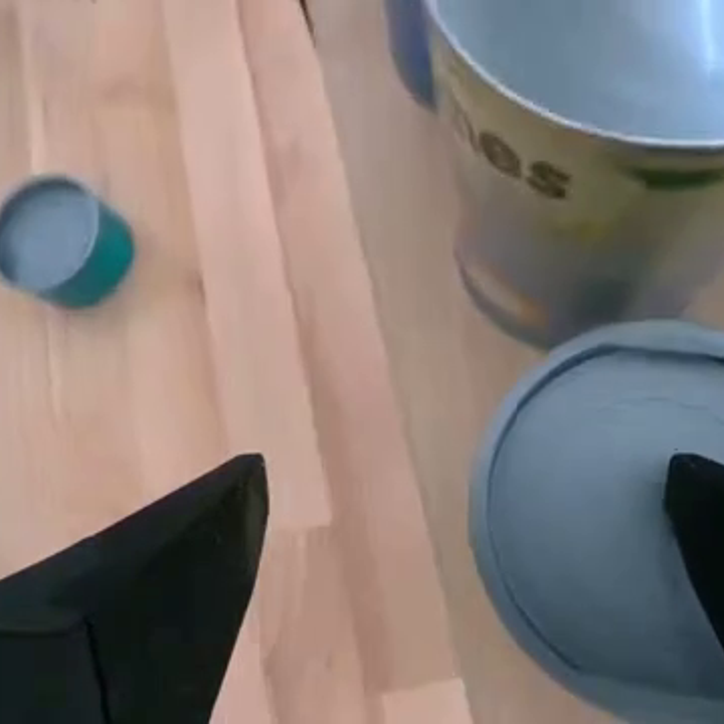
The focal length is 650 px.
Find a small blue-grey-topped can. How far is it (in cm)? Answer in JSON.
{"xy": [61, 240], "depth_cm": 33.5}
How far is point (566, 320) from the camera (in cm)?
14.1
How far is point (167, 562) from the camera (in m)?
0.072
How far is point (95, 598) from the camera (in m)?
0.061
